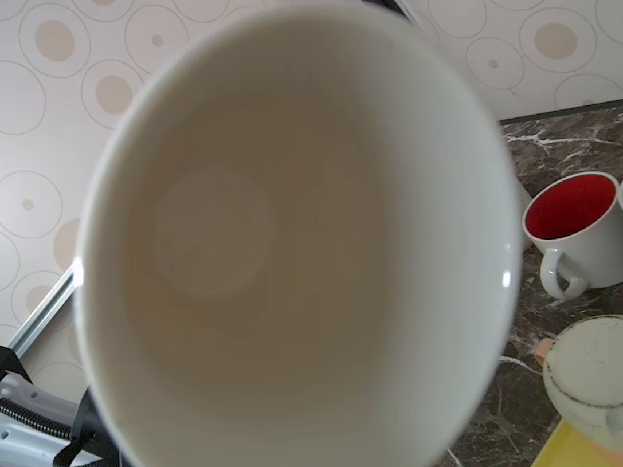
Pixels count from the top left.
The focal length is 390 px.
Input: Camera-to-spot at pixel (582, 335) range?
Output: 31.1cm
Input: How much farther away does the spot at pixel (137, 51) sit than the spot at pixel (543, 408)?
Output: 22.8cm
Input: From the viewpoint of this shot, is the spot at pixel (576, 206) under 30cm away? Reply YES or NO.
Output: NO
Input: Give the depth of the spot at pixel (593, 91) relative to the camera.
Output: 63.9cm
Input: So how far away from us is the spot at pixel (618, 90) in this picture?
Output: 61.2cm
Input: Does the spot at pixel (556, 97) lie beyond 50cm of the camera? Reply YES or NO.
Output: YES
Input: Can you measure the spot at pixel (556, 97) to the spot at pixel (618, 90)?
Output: 8.7cm
